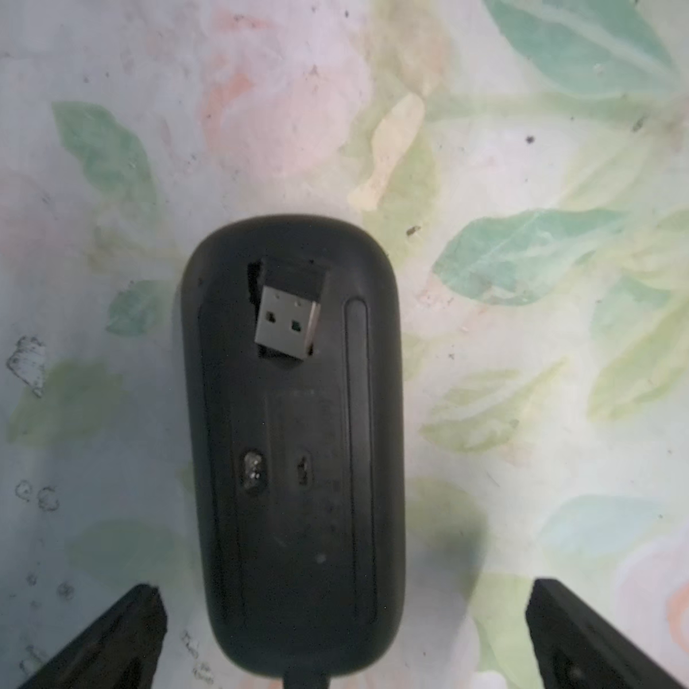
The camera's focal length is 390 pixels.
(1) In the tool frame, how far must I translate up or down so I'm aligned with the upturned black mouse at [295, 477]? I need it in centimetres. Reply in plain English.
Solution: The gripper's vertical error to the upturned black mouse at [295, 477], expressed in its own frame, is 2.4 cm up.
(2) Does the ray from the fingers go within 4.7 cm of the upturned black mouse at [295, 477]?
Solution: Yes
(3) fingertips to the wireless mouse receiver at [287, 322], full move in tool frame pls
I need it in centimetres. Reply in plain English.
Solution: Relative to the gripper's fingertips, the wireless mouse receiver at [287, 322] is positioned 1.3 cm to the left, 5.7 cm up and 2.0 cm forward.
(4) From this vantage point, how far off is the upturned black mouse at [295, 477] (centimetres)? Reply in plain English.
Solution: From the lens, the upturned black mouse at [295, 477] is about 9.3 cm away.
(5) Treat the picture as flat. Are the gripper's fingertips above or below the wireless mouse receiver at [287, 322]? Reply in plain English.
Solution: In the picture, the gripper's fingertips are below the wireless mouse receiver at [287, 322].
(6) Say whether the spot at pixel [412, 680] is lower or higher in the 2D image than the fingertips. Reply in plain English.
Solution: In the 2D image, the spot at pixel [412, 680] appears lower than the fingertips.
